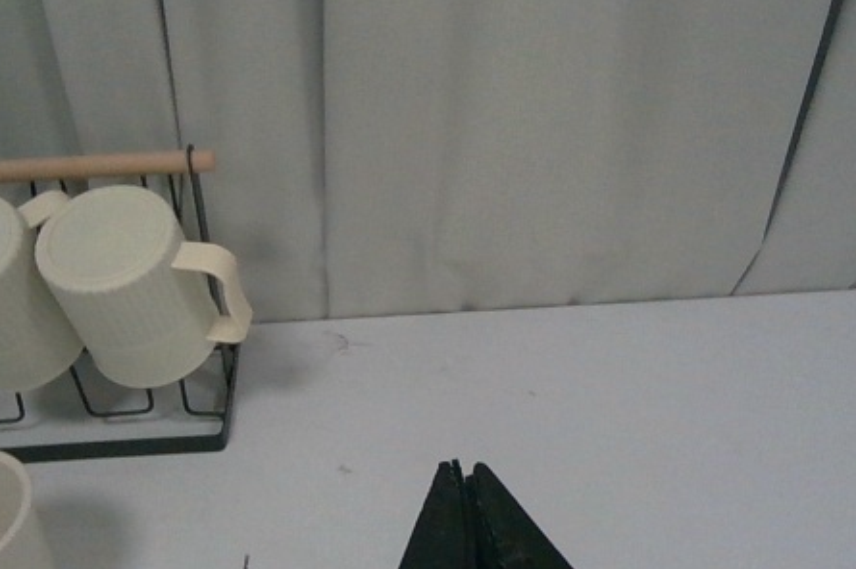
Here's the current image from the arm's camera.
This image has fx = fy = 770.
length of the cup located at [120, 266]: 11.3 centimetres.
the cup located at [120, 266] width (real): 8.0 centimetres.
